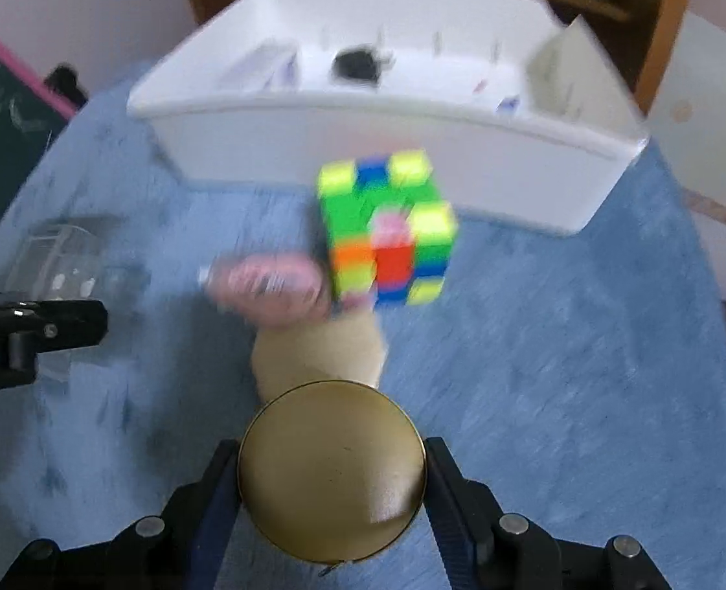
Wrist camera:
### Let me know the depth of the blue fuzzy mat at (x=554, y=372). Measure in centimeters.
18.4

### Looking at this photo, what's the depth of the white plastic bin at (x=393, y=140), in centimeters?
20.3

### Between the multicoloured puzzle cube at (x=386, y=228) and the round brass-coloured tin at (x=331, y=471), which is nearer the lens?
round brass-coloured tin

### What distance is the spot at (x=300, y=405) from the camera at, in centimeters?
10.3

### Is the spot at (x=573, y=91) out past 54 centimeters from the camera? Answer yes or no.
No.

